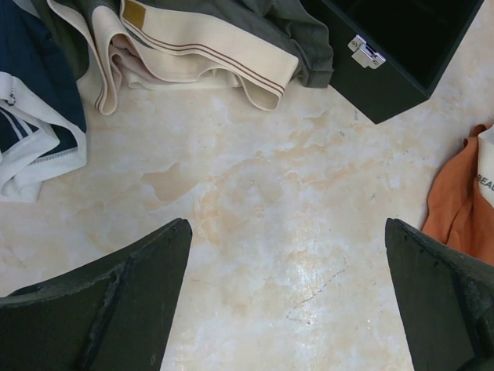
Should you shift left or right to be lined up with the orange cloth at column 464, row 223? right
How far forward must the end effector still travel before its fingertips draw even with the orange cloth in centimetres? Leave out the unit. 12.0
